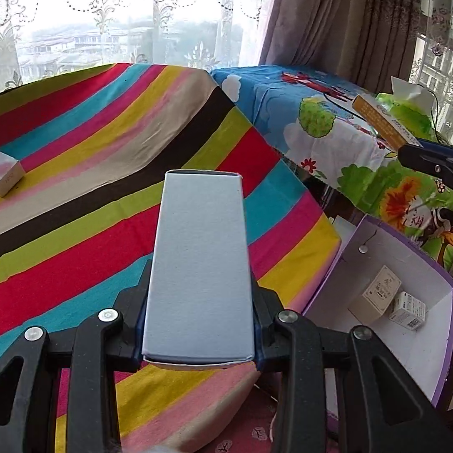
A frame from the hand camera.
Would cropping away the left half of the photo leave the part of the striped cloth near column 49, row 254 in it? no
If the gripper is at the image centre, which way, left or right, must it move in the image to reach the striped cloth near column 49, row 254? left
